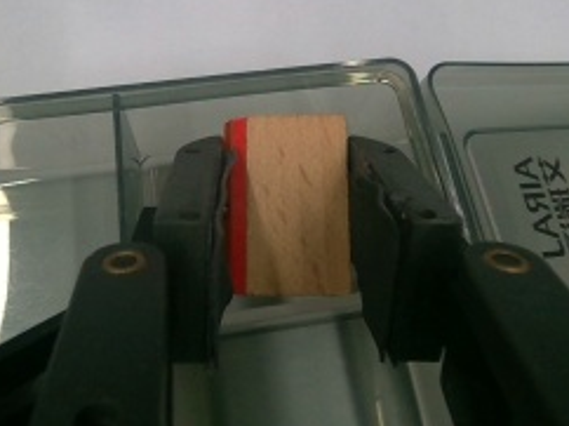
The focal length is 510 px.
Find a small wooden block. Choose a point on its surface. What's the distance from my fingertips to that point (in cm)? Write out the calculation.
Where the fingertips would meet: pixel (281, 175), depth ~ 11.2 cm
Small wooden block: pixel (288, 191), depth ~ 8.4 cm
Ahead = object depth - fingertip depth = 8.4 - 11.2 = -2.8 cm
Right of the fingertips ~ -0.1 cm
Down from the fingertips ~ 0.1 cm
Total distance = sqrt(ahead**2 + right**2 + down**2) = sqrt((-2.8)**2 + (-0.1)**2 + 0.1**2) = 2.8 cm
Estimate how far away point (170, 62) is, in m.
0.159
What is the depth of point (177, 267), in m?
0.069
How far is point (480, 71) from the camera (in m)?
0.129
